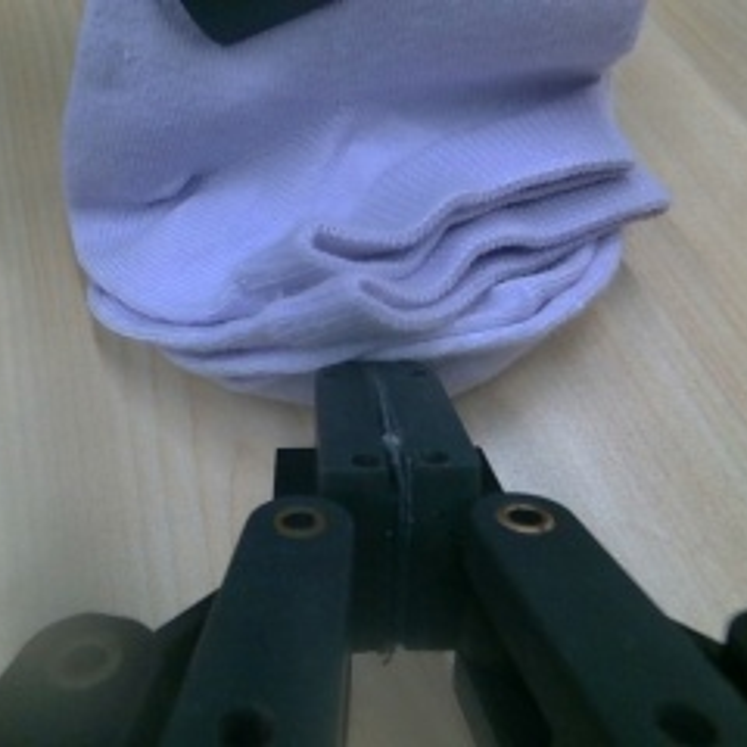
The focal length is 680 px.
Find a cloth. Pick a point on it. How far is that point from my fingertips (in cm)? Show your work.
Where the fingertips would meet: at (363, 425), depth ≈ 11.2 cm
Cloth: at (359, 185), depth ≈ 11.4 cm
Forward = object depth - fingertip depth = 11.4 - 11.2 = 0.2 cm
Right of the fingertips ≈ 0.0 cm
Down from the fingertips ≈ -4.0 cm
Distance = √(forward² + right² + down²) = √(0.2² + 0.0² + (-4.0)²) = 4.0 cm
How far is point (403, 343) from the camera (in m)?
0.096
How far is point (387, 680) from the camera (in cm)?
9.7
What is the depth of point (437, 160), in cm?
11.2
